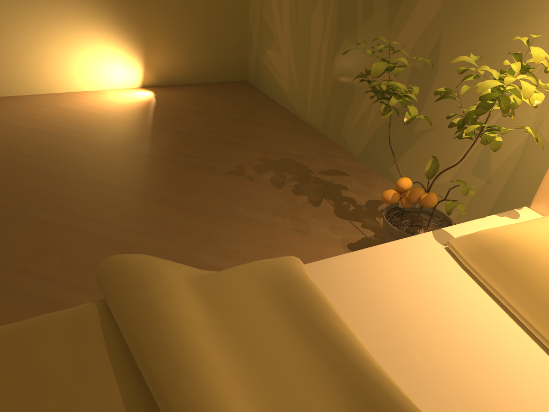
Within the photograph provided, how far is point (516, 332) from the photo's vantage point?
1109 mm

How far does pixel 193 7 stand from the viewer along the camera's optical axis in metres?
3.56

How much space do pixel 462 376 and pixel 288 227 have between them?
1.22 metres

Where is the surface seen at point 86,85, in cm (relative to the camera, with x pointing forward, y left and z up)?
(348, 138, 88)

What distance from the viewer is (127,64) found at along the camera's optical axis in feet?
11.6

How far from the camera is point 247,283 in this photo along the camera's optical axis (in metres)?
1.13

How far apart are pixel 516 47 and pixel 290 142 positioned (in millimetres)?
1430

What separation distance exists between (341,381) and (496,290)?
55 cm

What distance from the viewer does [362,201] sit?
2.39m

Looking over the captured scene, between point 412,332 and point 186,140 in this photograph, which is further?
point 186,140

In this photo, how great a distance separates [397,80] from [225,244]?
1.24 m

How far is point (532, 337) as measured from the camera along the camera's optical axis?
110 cm

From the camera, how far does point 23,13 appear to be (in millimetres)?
3090

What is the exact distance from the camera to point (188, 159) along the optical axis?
2.65m

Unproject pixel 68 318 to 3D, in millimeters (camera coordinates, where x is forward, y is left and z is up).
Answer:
(983, 426, -233)

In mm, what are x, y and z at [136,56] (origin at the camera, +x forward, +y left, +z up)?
(3542, 1029, 1116)

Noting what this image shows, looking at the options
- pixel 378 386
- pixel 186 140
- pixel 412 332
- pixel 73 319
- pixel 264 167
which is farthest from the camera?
pixel 186 140

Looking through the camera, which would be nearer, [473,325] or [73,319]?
[73,319]

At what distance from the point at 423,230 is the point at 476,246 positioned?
0.45 metres

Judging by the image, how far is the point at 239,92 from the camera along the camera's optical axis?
3.75 metres

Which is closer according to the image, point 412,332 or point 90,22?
point 412,332

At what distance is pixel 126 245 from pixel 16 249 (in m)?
0.41

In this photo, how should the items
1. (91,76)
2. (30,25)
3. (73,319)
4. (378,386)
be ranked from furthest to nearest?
1. (91,76)
2. (30,25)
3. (73,319)
4. (378,386)
